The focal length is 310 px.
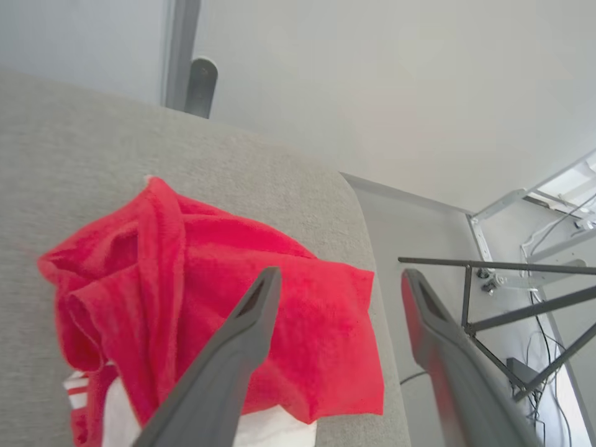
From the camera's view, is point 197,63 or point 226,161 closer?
point 226,161

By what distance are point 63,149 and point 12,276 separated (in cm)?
10.9

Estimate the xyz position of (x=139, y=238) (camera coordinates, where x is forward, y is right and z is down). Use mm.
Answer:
(195, -94, 9)

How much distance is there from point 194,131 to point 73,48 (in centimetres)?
27.7

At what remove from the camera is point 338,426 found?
232 mm

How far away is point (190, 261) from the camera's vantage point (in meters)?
0.20

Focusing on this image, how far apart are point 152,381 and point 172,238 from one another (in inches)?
3.24

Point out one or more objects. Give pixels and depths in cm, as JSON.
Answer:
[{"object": "garment", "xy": [200, 292], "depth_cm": 20.4}]

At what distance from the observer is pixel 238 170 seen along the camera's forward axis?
328 millimetres

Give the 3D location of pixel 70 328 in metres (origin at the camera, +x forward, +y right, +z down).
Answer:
(0.172, -0.120, 0.056)

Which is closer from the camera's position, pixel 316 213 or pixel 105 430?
pixel 105 430

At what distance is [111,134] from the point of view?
286mm

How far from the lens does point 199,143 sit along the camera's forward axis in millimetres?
325

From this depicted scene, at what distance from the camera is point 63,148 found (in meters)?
0.26

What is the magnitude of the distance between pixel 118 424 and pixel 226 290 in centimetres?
9.3

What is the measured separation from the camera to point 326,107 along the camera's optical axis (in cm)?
69.6

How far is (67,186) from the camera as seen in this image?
9.64 inches
